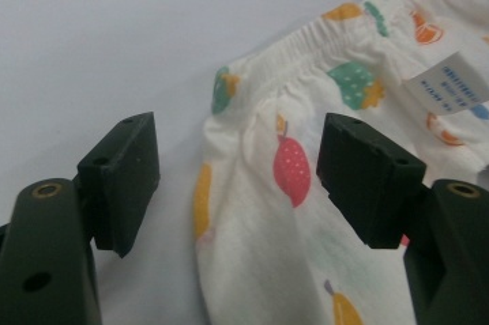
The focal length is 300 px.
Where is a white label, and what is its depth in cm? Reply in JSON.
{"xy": [450, 89], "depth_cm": 11.1}
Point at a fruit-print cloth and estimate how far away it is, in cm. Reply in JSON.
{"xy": [293, 274], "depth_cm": 10.5}
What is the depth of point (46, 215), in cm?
6.6
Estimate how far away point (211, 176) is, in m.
0.119
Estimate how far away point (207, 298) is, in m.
0.102
